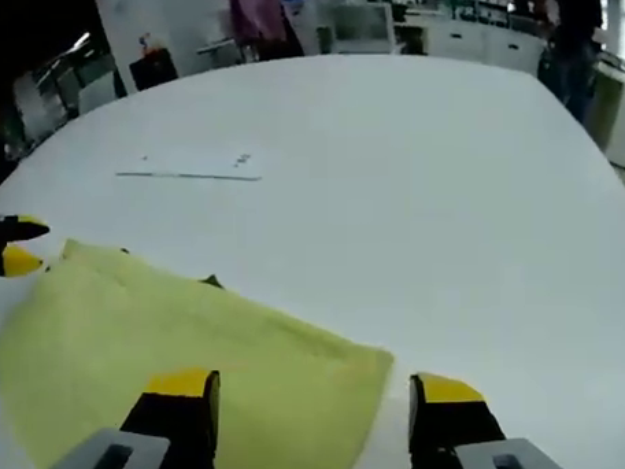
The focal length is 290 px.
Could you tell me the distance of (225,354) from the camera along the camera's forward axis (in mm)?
160

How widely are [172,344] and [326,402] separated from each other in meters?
0.108

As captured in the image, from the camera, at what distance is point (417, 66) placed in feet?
1.776

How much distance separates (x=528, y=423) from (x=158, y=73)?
9.887 ft

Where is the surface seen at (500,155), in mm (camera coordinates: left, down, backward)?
(-211, -89, -268)

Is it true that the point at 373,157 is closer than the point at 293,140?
Yes

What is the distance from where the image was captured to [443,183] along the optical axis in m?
0.247

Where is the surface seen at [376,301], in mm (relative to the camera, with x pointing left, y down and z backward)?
(-40, 42, -178)

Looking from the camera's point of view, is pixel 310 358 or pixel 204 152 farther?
pixel 204 152

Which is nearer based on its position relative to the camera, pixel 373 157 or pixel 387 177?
pixel 387 177

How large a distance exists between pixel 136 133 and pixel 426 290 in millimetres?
637

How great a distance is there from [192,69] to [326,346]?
2.990m

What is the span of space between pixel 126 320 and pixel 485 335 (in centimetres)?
25.2

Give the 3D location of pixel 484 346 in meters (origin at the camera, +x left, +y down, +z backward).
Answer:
(-0.102, 0.065, -0.141)

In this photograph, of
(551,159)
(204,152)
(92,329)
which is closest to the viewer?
(92,329)

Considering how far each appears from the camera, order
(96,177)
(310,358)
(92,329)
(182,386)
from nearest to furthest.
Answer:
(182,386) → (310,358) → (92,329) → (96,177)

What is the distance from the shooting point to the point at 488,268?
0.177 metres

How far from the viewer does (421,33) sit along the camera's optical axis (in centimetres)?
152.1

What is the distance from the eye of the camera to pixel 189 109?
552mm

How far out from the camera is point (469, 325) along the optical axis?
0.499ft

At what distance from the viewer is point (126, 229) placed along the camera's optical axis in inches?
10.94

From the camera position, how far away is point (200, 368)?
15.5 cm

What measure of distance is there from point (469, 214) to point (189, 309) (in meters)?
0.228
